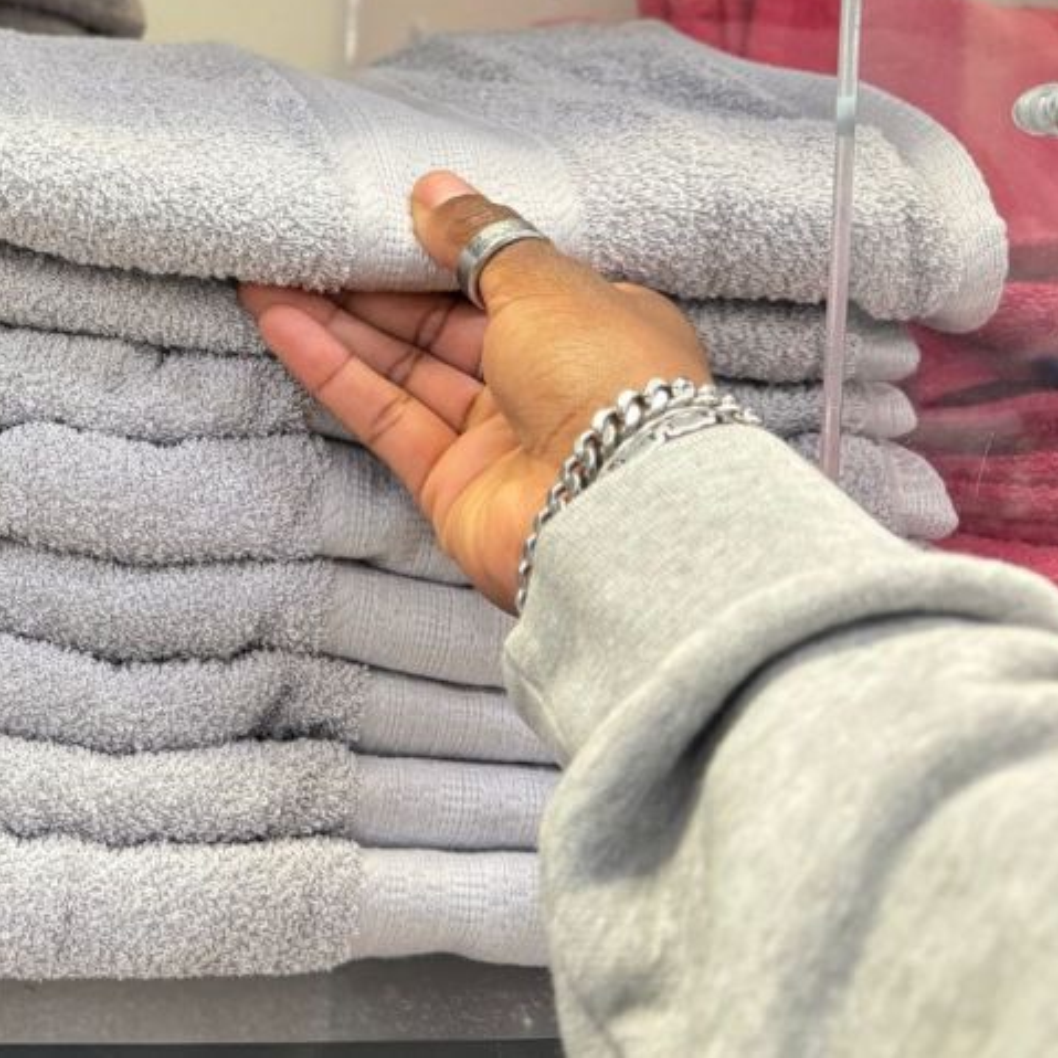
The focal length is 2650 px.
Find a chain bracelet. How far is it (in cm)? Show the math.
Pixel: (628, 442)
Edges: (513, 595), (714, 387)
Size in pixels = √((714 − 513)² + (595 − 387)²) = 289 px
Physical size ≈ 6.9 cm
Depth = focal length × physical size / size in pixels = 2650 × 6.9 / 289 = 63.3 cm
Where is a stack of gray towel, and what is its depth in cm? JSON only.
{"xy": [217, 511], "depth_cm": 73.1}
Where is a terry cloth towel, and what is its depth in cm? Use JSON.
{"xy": [358, 155], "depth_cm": 73.8}
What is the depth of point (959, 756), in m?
0.507
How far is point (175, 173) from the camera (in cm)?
71.5
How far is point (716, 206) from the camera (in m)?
0.734
